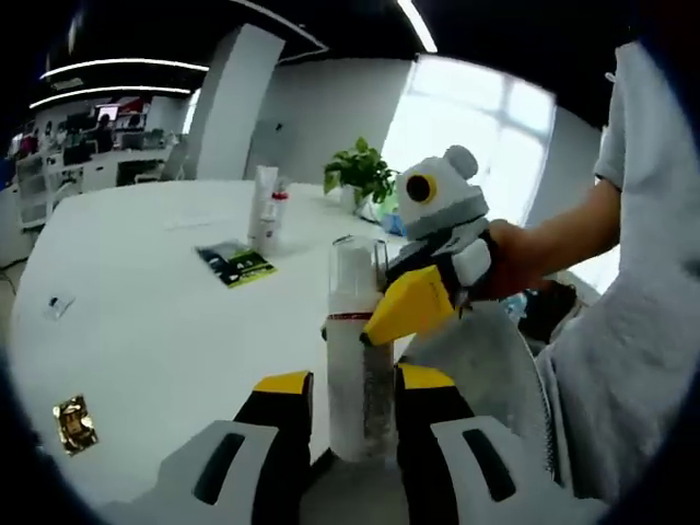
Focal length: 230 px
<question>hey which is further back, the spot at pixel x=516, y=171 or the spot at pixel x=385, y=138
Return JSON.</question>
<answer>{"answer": "spot at pixel x=385, y=138"}</answer>
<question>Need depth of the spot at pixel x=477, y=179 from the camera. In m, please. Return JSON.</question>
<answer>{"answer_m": 2.02}</answer>
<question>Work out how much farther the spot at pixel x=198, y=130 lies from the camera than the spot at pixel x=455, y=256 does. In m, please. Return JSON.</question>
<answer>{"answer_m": 1.88}</answer>
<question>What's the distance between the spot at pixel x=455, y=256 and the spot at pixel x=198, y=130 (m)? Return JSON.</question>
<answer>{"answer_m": 3.15}</answer>
